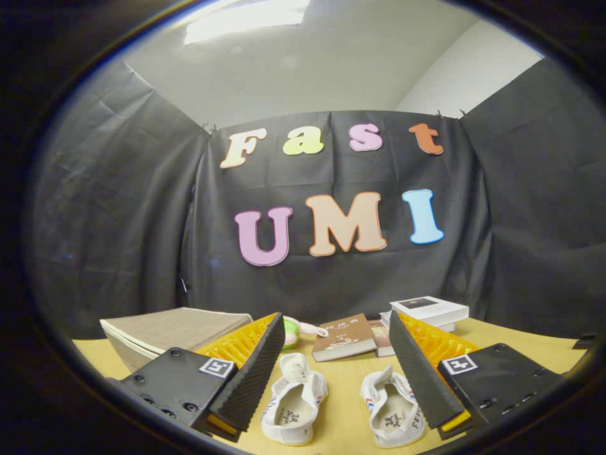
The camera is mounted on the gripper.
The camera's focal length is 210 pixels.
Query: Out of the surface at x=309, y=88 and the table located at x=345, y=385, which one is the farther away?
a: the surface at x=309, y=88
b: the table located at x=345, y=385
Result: a
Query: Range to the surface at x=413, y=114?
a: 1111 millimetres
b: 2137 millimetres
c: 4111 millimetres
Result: a
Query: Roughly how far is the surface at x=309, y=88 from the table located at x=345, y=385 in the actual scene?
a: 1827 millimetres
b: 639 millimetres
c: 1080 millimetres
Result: a
